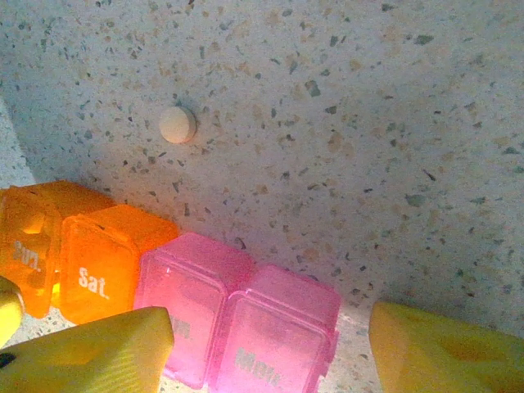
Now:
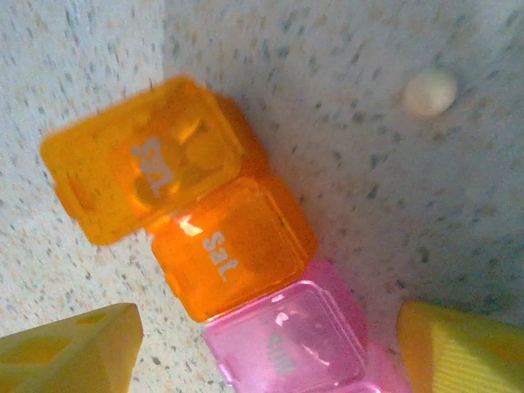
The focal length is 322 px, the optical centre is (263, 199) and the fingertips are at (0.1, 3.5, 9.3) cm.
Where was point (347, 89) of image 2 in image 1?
[136, 144]
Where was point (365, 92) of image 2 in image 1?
[147, 141]
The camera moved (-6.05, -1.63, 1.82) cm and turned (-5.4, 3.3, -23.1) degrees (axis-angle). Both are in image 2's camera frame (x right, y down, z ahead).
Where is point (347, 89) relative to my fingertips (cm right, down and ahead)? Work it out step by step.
Same point in image 1: (136, 144)
Lens distortion: small
With the camera's turn undone = (136, 144) rotated by (5.4, -3.3, 23.1) degrees = (151, 59)
Shift in x = 151 - 347 = -196 px
Pixels from centre = 151 - 263 = -112 px
Depth = (focal length * move right - pixels from centre * move ahead) / shift = (322 * (-6.05) - (-112) * 1.82) / (-196) = (-1948.1 - (-203.84)) / (-196) = -1744.26 / (-196) = 8.9 cm
Right of the camera = (x - centre x) * depth / focal length = (347 - 263) * 8.9 / 322 = 2.3 cm
Down from the camera = (y - centre y) * depth / focal length = (89 - 199) * 8.9 / 322 = -3.0 cm
From the fingertips = (right, down, depth) - fingertips = (2.3, -3.0, 8.9) - (0.1, 3.5, 9.3) = (2.2, -6.5, -0.4) cm
Between the fingers? no
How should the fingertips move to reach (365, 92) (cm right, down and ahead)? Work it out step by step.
Same point in image 1: (147, 141)
Lens distortion: small
With the camera's turn undone = (147, 141) rotated by (5.4, -3.3, 23.1) degrees = (163, 61)
Shift in x = 163 - 365 = -202 px
Pixels from centre = 163 - 263 = -100 px
Depth = (focal length * move right - pixels from centre * move ahead) / shift = (322 * (-6.05) - (-100) * 1.82) / (-202) = (-1948.1 - (-182)) / (-202) = -1766.1 / (-202) = 8.7 cm
Right of the camera = (x - centre x) * depth / focal length = (365 - 263) * 8.7 / 322 = 2.8 cm
Down from the camera = (y - centre y) * depth / focal length = (92 - 199) * 8.7 / 322 = -2.9 cm
From the fingertips = (right, down, depth) - fingertips = (2.8, -2.9, 8.7) - (0.1, 3.5, 9.3) = (2.7, -6.4, -0.6) cm
Between the fingers? no
